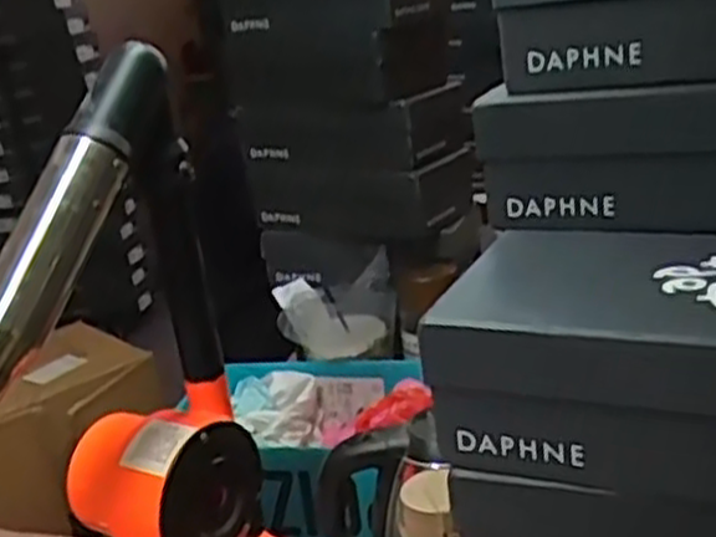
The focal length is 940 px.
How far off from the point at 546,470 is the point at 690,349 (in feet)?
0.362

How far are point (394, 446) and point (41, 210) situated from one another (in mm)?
405

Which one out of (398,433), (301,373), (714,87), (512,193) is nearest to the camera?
(714,87)

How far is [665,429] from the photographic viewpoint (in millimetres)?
476

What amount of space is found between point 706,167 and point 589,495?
22.0 centimetres

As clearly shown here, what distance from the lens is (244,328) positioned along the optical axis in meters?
1.675

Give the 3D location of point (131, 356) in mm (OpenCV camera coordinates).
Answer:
(-446, 172, 1840)

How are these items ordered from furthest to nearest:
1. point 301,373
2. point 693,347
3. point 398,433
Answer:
point 301,373, point 398,433, point 693,347

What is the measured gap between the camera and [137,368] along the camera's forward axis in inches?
73.03

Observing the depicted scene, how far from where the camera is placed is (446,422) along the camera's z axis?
0.535 metres

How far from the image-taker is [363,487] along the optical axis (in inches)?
38.91

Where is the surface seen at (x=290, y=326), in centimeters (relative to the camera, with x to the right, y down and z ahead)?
(-9.3, 8.0, 129.1)

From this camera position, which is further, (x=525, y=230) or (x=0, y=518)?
(x=0, y=518)

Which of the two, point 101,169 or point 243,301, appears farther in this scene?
point 243,301

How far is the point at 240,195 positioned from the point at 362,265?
0.880 feet

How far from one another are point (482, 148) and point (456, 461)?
223 millimetres

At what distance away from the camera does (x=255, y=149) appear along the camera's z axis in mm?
1345

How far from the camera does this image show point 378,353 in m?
1.259

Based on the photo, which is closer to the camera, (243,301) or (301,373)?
(301,373)

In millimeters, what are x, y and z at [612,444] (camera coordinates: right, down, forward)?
(133, 92, 493)

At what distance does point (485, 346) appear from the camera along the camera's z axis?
1.660ft

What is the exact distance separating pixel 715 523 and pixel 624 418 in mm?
71

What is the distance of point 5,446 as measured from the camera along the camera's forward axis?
159.7cm
